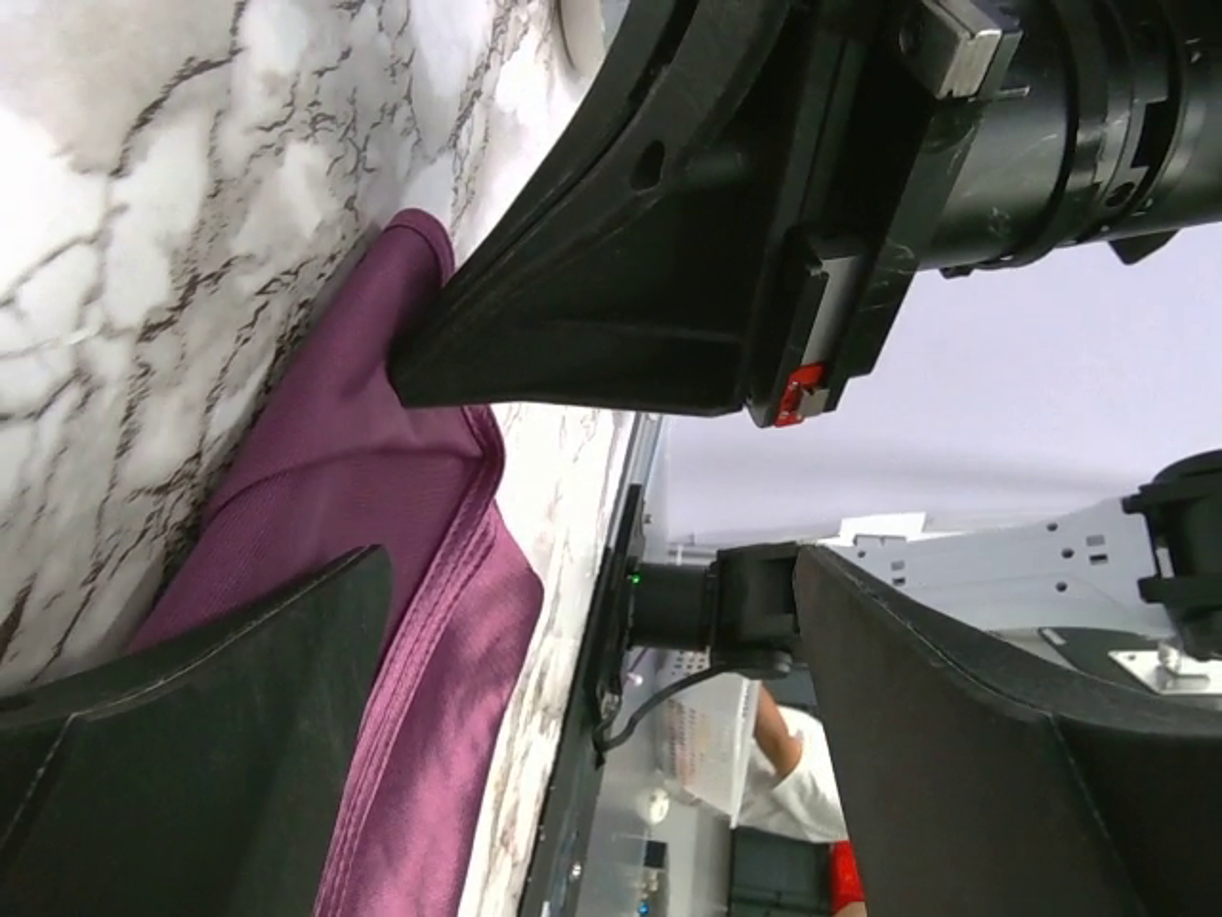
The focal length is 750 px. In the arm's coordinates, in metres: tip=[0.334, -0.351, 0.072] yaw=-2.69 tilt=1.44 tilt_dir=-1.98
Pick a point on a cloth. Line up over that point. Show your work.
Cloth: pixel (337, 472)
Spot straight below the gripper: (327, 548)
Error right in the image: about -0.004 m
Error up in the image: about 0.017 m
Image right, in the arm's axes = (cos(yaw), sin(yaw)) = (cos(-2.69), sin(-2.69)) = (-0.900, -0.436)
Image up, in the arm's axes = (-sin(yaw), cos(yaw)) = (0.436, -0.900)
Move = error right * image right + error up * image up = -0.004 * (-0.900, -0.436) + 0.017 * (0.436, -0.900) = (0.011, -0.014) m
Goal = tip + move = (0.334, -0.351) + (0.011, -0.014) = (0.345, -0.365) m
Length of the move = sqrt(0.011^2 + (-0.014)^2) = 0.018 m
Lined up before the move (within 0.02 m)? 0.018 < 0.02, so yes
